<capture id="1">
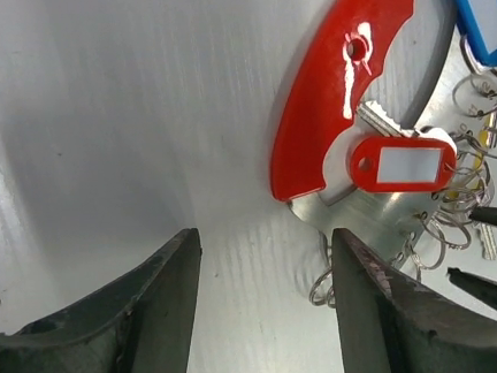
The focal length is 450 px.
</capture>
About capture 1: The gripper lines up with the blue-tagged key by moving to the right.
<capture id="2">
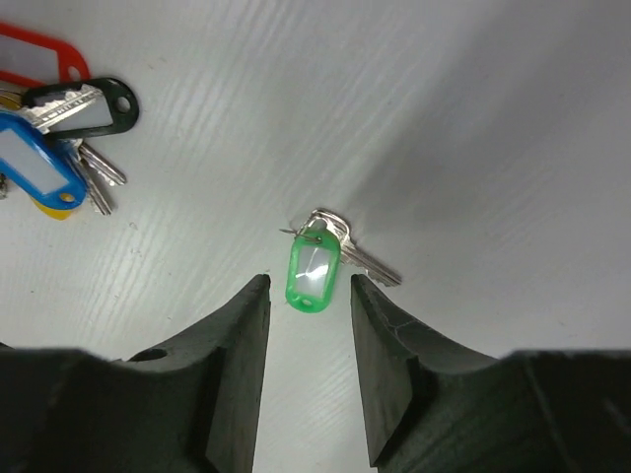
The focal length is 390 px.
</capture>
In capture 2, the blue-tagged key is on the left.
